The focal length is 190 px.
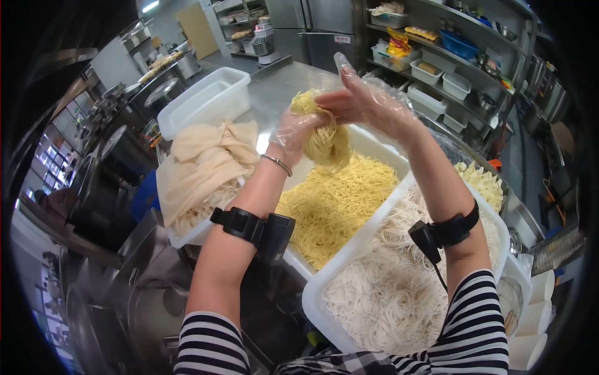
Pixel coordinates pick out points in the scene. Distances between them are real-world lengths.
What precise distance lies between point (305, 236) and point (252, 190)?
0.298 m

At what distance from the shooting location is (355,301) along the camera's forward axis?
1.270 feet

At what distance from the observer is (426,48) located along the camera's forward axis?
1.127 meters

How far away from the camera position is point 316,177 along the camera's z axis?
636 millimetres

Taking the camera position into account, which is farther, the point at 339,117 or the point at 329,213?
the point at 329,213

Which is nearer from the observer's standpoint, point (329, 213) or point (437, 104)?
point (329, 213)

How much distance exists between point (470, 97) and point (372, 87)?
194.6cm

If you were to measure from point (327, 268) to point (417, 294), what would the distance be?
22.5cm

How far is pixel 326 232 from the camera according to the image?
0.517 metres

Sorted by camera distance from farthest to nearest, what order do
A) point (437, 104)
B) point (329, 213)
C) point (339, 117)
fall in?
point (437, 104) → point (329, 213) → point (339, 117)

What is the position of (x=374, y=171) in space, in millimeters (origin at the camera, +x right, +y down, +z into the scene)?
(229, -51, 557)

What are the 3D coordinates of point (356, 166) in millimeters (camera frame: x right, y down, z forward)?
(180, -67, 585)

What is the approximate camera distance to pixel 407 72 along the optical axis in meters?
1.391

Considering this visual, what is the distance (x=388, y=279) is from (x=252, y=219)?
1.198 feet

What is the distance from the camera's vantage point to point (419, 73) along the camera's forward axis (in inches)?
47.54

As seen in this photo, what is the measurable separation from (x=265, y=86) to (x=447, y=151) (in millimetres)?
1087

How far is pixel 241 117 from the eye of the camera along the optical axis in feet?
3.202

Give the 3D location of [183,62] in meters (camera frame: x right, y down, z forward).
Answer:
(-2.937, -3.185, 3.405)

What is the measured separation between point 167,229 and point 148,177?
1.746 metres

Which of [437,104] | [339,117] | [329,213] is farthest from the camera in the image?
[437,104]

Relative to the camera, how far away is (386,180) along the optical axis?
0.538 meters

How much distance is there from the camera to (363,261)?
44.2cm
